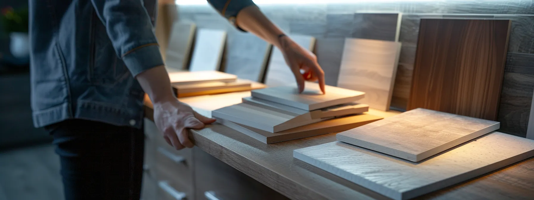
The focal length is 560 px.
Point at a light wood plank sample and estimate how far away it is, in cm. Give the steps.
Position in the image: (305, 128)
Endpoints: (218, 122), (380, 119)
Size in pixels = √((380 - 218)² + (122 - 119)²) = 162 px
Actual size ≈ 35.4 cm
Depth = focal length · actual size / size in pixels = 560 · 35.4 / 162 = 122.4 cm
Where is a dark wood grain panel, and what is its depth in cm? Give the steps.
Position in the image: (460, 66)
Endpoints: (436, 110), (486, 20)
Size in pixels = √((486 - 436)² + (110 - 20)²) = 103 px
Actual size ≈ 23.3 cm
Depth = focal length · actual size / size in pixels = 560 · 23.3 / 103 = 126.7 cm
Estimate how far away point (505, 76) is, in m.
1.24
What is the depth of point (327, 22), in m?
1.65
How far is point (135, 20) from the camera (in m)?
1.23
